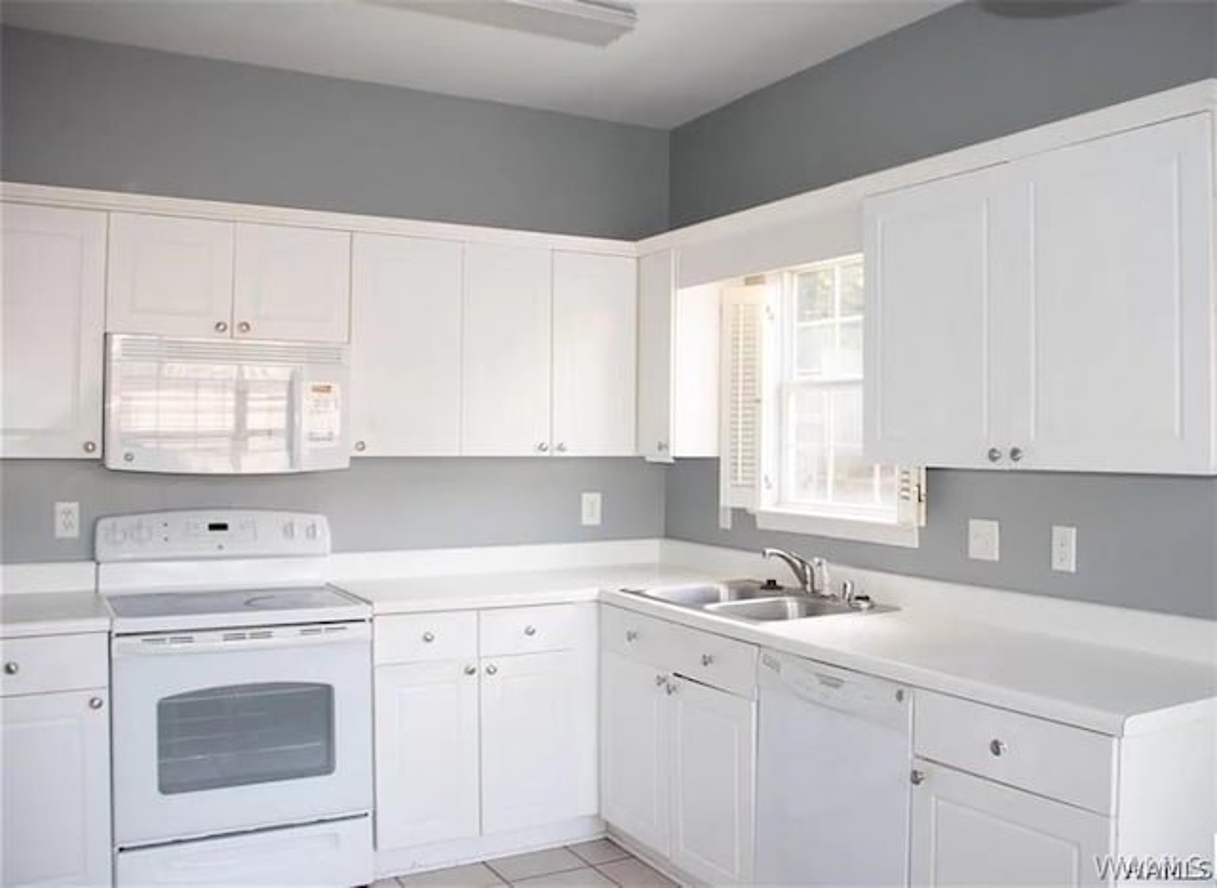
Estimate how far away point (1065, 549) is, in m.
2.82
